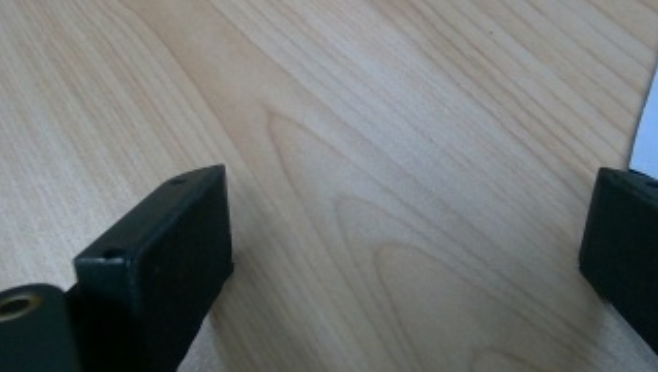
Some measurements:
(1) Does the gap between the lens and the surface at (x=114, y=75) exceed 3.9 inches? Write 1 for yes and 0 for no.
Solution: 1
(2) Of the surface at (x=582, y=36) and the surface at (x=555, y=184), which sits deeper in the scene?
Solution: Seen from the camera, of the surface at (x=582, y=36) and the surface at (x=555, y=184) the further one is the surface at (x=582, y=36).
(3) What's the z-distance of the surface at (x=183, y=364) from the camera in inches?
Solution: The surface at (x=183, y=364) appears at a camera distance of 3.7 inches.
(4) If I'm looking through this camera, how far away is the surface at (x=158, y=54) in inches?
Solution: Seen from the camera, the surface at (x=158, y=54) lies at a depth of 5.2 inches.
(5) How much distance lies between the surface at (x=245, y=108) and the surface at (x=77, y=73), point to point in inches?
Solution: distance from the surface at (x=245, y=108) to the surface at (x=77, y=73) is roughly 2.0 inches
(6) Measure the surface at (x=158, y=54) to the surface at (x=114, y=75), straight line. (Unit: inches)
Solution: A straight line from the surface at (x=158, y=54) to the surface at (x=114, y=75) would be 0.5 inches long.
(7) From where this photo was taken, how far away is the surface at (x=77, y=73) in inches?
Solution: The surface at (x=77, y=73) lies at roughly 5.2 inches from the camera.
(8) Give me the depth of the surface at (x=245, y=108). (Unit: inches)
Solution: The range from the camera to the surface at (x=245, y=108) is 4.8 inches.
